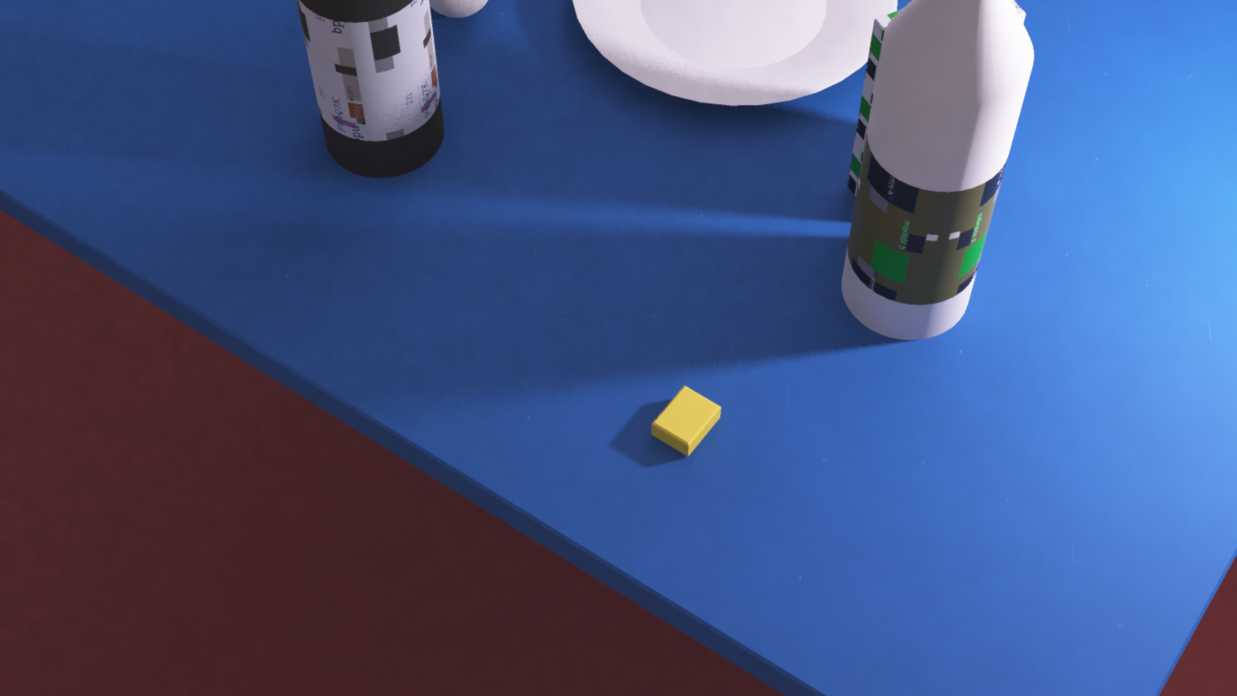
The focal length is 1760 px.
1. Range to the block near (686,420), in metres? Return JSON.
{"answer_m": 1.14}
2. How far off is point (877,58) from whoever took this picture, in metres? Return JSON.
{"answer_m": 1.15}
3. From the camera, how far is point (1079,62), in metres? Return JSON.
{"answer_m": 1.34}
